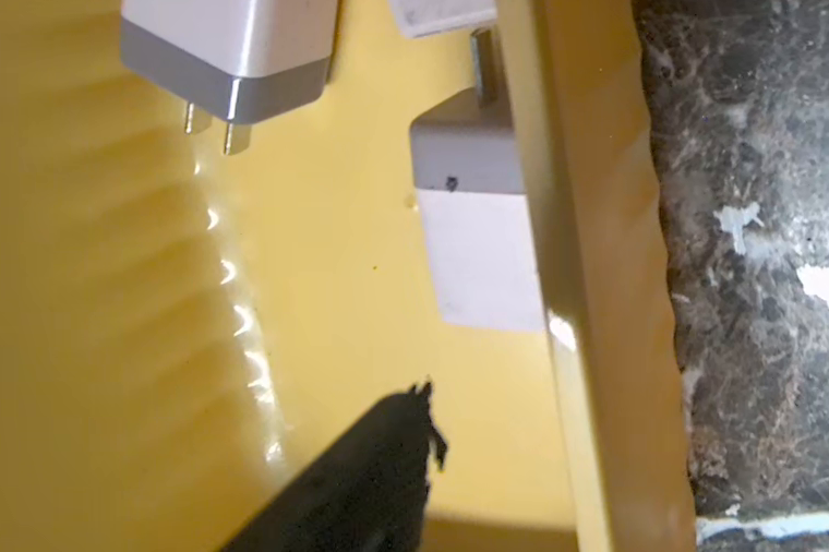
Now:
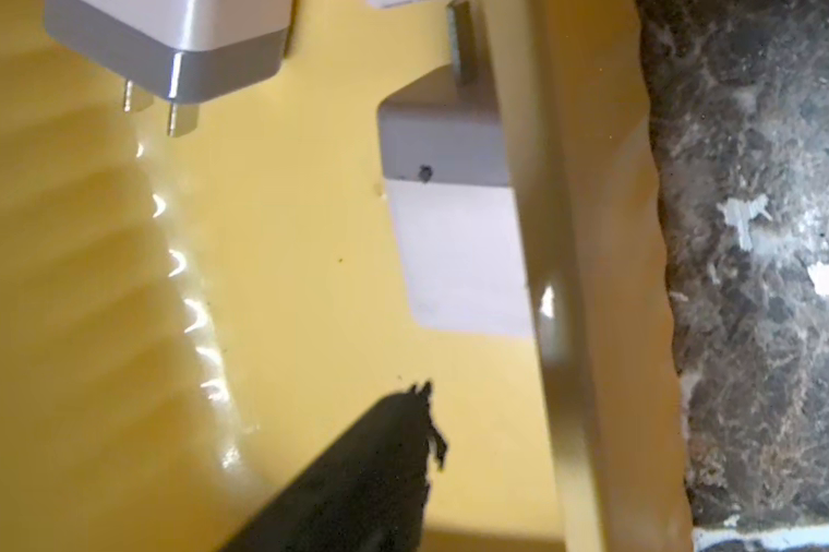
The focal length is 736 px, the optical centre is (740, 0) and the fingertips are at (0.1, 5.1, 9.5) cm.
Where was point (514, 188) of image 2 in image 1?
[526, 194]
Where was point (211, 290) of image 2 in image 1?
[257, 297]
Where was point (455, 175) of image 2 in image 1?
[477, 184]
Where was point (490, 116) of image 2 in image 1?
[506, 129]
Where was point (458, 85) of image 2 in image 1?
[480, 105]
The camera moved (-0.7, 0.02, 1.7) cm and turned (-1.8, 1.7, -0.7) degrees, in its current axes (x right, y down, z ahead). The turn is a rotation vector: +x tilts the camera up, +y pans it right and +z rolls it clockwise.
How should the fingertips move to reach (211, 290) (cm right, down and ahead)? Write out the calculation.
In image 1: (257, 297)
Lens distortion: small, but non-square pixels can throw off triangulation
Depth by eye ≈ 19.8 cm
Right of the camera ≈ -14.3 cm
Down from the camera ≈ 7.3 cm
From the fingertips = (right, down, depth) - fingertips = (-14.3, 7.3, 19.8) - (0.1, 5.1, 9.5) = (-14.4, 2.2, 10.3) cm
Between the fingers? no
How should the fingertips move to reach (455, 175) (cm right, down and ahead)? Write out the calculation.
In image 1: (477, 184)
Lens distortion: small, but non-square pixels can throw off triangulation
Depth by eye ≈ 13.5 cm
Right of the camera ≈ -5.2 cm
Down from the camera ≈ 3.0 cm
From the fingertips = (right, down, depth) - fingertips = (-5.2, 3.0, 13.5) - (0.1, 5.1, 9.5) = (-5.3, -2.1, 4.0) cm
Between the fingers? no
